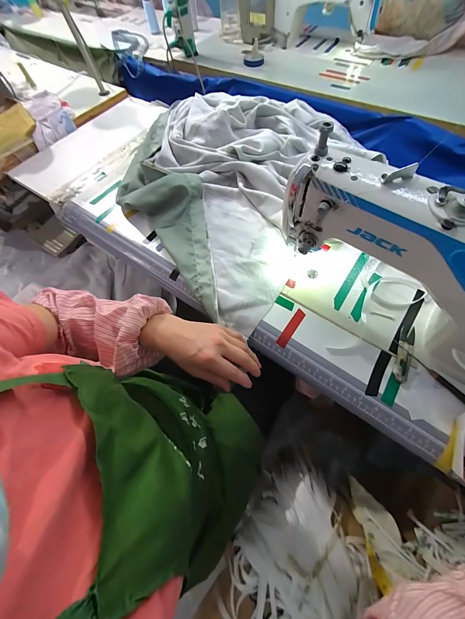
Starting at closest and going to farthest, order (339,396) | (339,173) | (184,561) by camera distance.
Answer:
(184,561) < (339,173) < (339,396)

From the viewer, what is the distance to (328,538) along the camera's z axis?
558 mm

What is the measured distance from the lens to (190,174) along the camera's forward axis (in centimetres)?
57.2

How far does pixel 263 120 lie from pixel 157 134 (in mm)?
295

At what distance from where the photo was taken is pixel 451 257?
10.10 inches

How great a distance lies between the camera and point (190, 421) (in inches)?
18.66

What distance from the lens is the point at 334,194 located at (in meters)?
0.30

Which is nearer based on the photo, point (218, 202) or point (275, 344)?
point (275, 344)

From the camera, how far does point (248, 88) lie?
819mm

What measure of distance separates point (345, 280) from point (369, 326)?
100 millimetres

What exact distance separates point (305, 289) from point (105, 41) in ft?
5.59

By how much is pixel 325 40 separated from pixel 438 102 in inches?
21.77

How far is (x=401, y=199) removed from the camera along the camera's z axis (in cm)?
27.3

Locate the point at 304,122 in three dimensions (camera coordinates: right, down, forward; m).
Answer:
(0.205, -0.531, 0.654)

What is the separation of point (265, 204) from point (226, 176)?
0.15 m

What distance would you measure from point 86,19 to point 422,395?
2.14 meters

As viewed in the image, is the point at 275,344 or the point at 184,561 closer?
the point at 184,561

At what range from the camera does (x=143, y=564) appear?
21.7cm

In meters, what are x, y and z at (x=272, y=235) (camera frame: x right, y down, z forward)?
(0.090, -0.166, 0.535)

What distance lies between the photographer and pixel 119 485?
0.24m

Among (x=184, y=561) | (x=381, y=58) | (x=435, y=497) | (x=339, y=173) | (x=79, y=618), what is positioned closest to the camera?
(x=79, y=618)

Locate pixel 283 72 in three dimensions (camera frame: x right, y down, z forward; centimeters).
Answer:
(18.9, -86.8, 83.8)

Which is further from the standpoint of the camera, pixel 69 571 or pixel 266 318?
pixel 266 318
